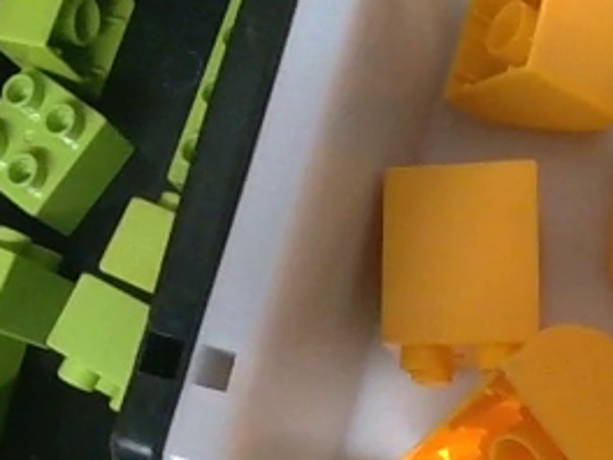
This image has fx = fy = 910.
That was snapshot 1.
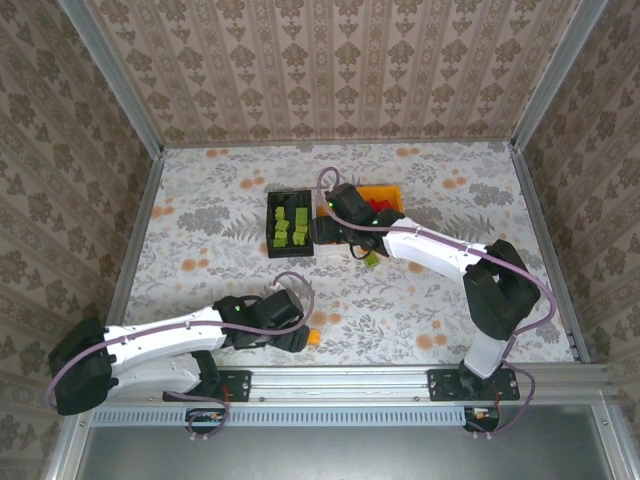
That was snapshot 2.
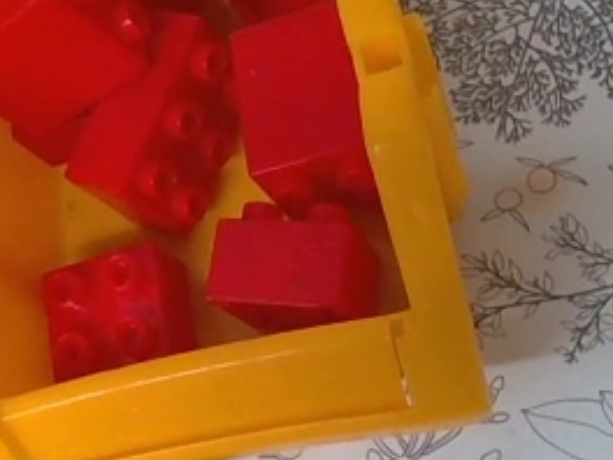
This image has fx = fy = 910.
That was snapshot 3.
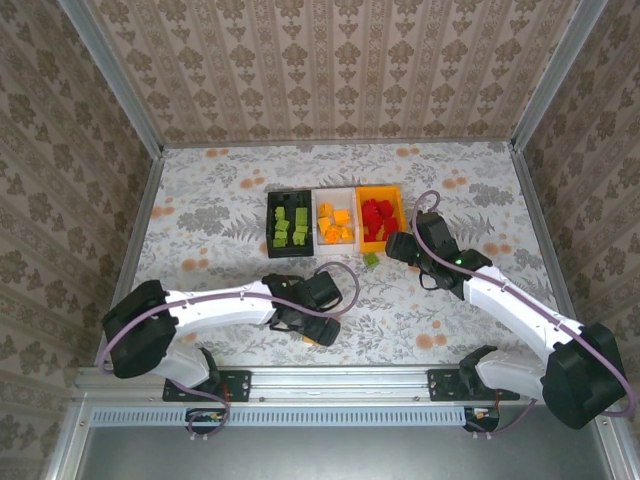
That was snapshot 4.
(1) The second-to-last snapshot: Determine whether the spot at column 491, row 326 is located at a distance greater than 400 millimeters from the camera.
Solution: no
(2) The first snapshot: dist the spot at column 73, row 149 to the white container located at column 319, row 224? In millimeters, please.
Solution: roughly 98 millimeters
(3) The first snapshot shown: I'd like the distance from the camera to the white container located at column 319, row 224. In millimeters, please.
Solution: roughly 161 millimeters
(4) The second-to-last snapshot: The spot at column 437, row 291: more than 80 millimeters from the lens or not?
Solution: yes
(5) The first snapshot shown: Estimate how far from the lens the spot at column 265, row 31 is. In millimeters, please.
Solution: roughly 164 millimeters
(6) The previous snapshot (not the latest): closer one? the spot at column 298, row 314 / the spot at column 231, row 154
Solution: the spot at column 298, row 314
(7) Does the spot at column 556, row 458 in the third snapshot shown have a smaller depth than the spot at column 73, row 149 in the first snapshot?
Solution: yes
